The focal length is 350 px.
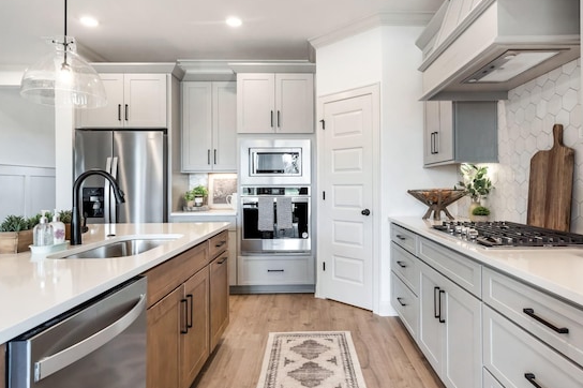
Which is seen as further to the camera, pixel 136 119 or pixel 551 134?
pixel 136 119

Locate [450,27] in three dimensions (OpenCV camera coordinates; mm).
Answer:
(916, -958, 2009)

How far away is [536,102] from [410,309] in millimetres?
1563

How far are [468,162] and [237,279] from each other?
2597mm

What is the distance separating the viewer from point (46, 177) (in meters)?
5.69

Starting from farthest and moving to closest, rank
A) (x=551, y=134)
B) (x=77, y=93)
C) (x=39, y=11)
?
(x=39, y=11) → (x=77, y=93) → (x=551, y=134)

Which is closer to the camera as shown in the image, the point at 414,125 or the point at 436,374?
the point at 436,374

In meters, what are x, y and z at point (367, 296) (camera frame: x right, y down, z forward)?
(0.70, 0.95, 3.26)

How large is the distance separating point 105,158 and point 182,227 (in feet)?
6.48

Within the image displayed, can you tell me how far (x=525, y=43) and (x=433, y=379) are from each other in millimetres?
1853

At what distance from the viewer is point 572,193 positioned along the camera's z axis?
71.7 inches

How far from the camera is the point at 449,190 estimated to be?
2.69 m

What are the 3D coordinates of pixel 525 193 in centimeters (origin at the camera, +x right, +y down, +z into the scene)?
(152, 0, 224)

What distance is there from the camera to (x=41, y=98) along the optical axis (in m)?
2.46

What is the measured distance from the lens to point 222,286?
256 centimetres

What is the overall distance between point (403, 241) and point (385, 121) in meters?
1.13

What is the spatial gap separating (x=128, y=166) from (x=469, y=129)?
3.36 metres

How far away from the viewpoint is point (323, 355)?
7.83ft

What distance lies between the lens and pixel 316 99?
145 inches

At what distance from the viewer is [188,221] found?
4.03m

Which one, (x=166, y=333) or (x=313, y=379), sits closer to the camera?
(x=166, y=333)

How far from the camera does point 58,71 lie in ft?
7.30

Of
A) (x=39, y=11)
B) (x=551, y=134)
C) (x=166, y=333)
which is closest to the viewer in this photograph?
(x=166, y=333)
